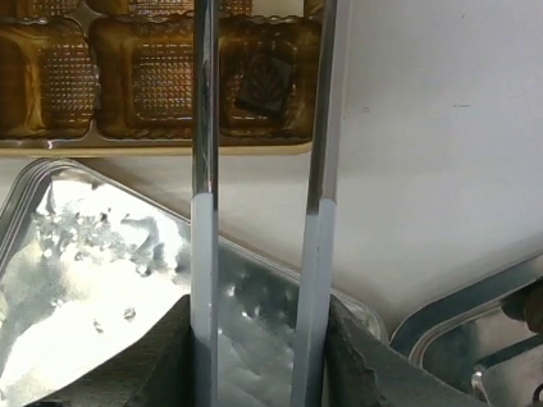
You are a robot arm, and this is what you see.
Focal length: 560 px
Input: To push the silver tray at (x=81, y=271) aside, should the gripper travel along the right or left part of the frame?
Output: left
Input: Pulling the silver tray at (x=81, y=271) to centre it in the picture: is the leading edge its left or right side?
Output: right
